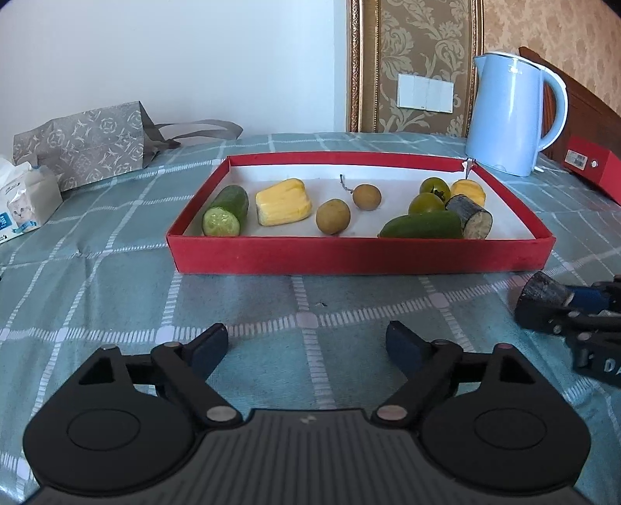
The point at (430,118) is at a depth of 65.8 centimetres.
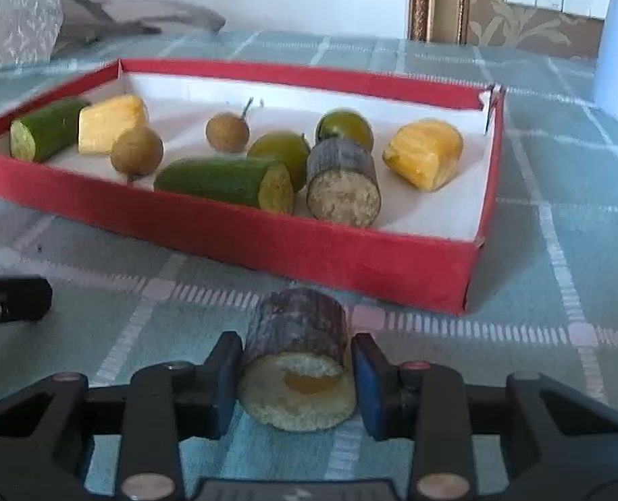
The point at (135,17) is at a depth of 61.5 centimetres.
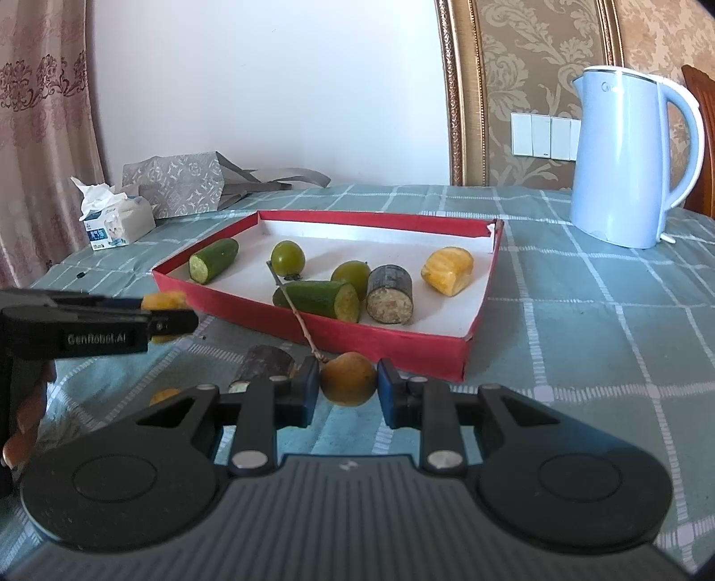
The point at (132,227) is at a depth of 53.2 centimetres.
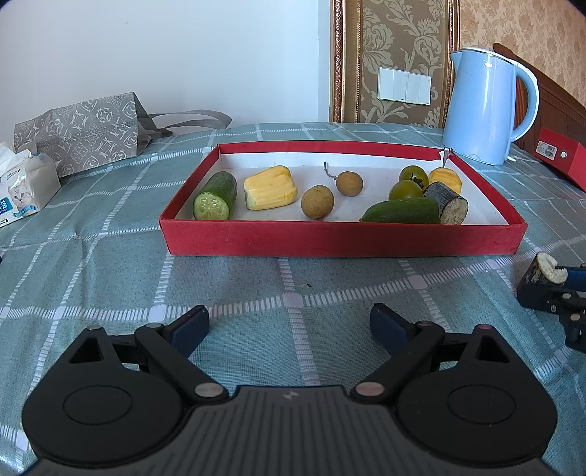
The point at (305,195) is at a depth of 22.9 centimetres.
